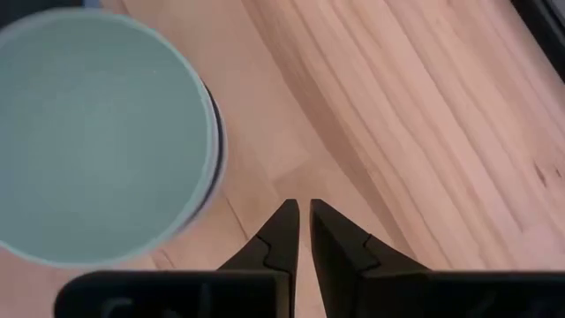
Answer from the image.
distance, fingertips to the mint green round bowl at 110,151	14 centimetres
